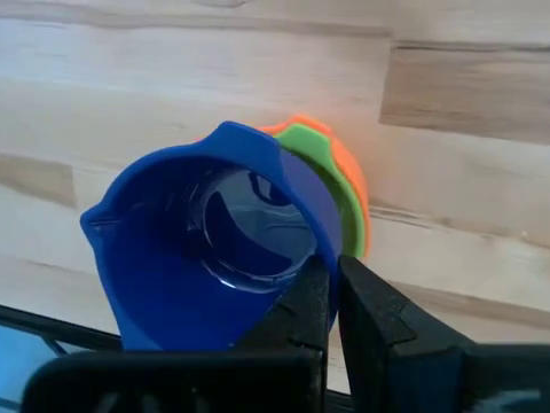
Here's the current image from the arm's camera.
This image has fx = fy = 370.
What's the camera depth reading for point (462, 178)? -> roughly 18.2 centimetres
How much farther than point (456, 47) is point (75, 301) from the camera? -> roughly 13.2 centimetres
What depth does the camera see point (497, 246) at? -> roughly 18.9 centimetres
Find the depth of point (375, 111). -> roughly 18.4 centimetres
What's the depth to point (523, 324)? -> roughly 19.9 centimetres
